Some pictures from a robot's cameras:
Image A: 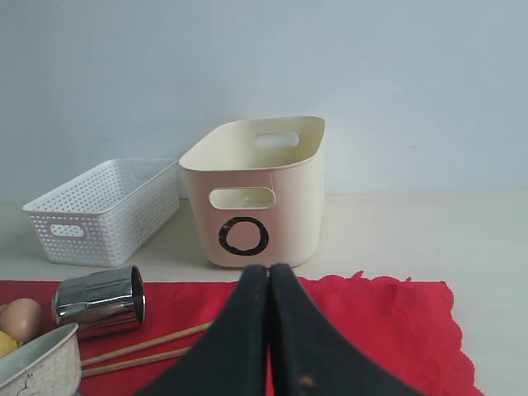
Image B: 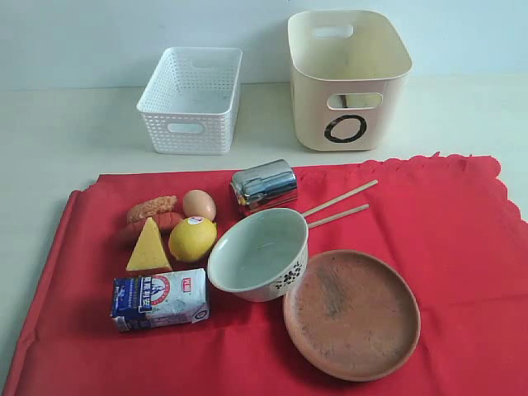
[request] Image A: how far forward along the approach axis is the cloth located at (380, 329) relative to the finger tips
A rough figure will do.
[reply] Approx. 216 millimeters.
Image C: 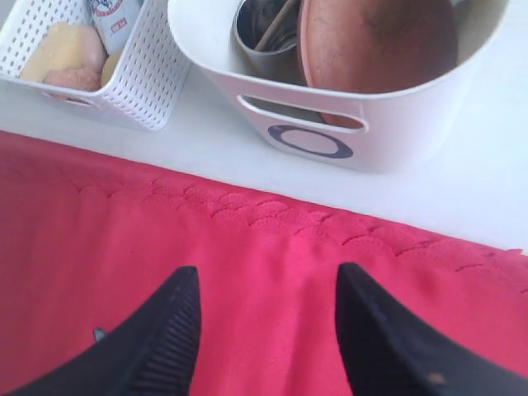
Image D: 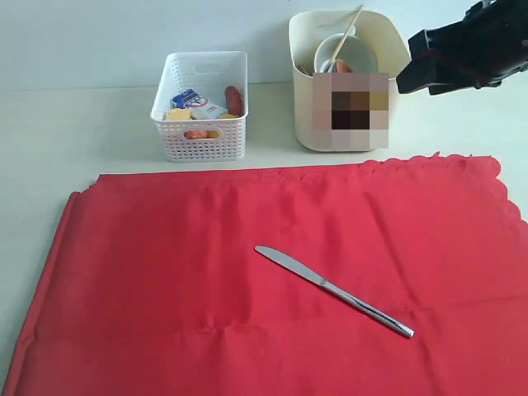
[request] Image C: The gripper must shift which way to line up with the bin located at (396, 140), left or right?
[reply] Right.
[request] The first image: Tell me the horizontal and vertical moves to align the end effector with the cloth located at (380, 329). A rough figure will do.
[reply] Right: 113 millimeters, down: 196 millimeters.
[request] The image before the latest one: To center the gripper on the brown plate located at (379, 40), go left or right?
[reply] Right.
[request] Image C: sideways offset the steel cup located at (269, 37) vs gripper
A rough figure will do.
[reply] Right: 6 millimeters.
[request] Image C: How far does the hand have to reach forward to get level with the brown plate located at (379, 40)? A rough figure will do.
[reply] Approx. 191 millimeters.
